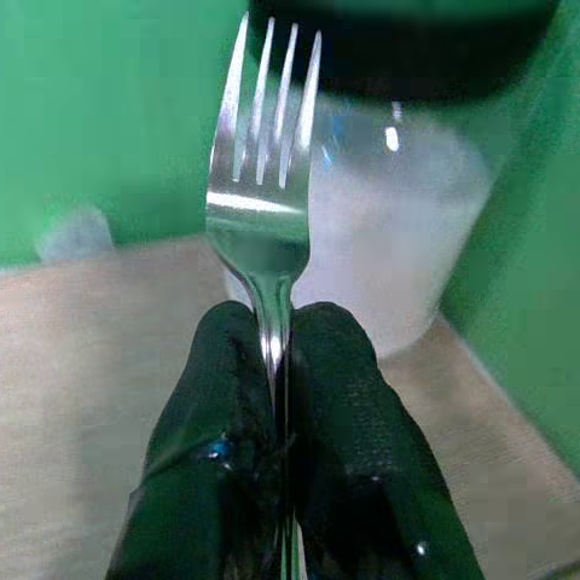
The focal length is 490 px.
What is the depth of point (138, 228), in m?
0.292
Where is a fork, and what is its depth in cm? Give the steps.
Pixel: (256, 222)
Opposite edges: (206, 226), (308, 232)
Apparent size = sqrt((308 - 206)^2 + (232 - 226)^2) = 102 px
Actual size ≈ 2.3 cm
Depth = focal length * actual size / apparent size = 490 * 2.3 / 102 = 11.0 cm
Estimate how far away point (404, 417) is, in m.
0.064
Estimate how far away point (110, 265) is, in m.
0.299
